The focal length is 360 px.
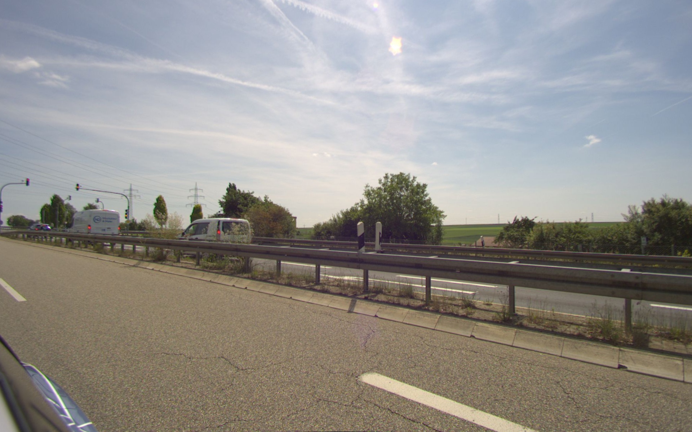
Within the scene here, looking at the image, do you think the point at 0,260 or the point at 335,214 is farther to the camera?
the point at 335,214

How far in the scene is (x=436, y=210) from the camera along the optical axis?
42.1 meters

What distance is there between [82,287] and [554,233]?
31.3 m

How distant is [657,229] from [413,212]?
72.2 ft

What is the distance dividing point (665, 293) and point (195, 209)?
70440 mm

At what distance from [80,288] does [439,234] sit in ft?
109

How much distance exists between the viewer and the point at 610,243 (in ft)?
81.6

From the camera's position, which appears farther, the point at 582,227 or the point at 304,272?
the point at 582,227

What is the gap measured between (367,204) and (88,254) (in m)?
28.3

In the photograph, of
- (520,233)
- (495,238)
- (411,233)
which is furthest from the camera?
(495,238)

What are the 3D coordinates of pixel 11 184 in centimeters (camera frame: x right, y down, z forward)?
(-3829, -338, 4186)

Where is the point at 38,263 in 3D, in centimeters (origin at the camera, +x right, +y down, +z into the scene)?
(-1109, 174, 1319)

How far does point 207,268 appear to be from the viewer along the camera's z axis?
10.3 meters

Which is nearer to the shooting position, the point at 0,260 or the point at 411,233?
the point at 0,260

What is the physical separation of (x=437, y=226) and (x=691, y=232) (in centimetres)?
1930

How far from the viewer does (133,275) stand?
1003 cm

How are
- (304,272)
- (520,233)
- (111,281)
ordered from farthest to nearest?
(520,233) → (304,272) → (111,281)

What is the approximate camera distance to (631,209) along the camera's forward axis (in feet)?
79.7

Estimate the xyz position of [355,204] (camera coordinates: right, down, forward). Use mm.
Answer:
(1829, -1222, 43176)

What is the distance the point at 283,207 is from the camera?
1357 inches

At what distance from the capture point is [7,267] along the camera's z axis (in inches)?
474

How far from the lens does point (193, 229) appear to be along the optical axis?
15.5m

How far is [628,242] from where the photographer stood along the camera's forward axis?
24405 mm
